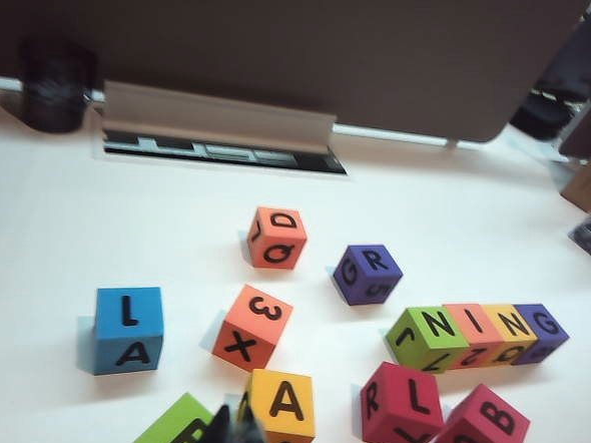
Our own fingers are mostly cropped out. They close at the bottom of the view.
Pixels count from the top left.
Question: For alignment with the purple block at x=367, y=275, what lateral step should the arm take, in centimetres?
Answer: To line the gripper up with the purple block at x=367, y=275, it needs to move 10.1 cm right.

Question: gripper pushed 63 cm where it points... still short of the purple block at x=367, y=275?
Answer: Nope

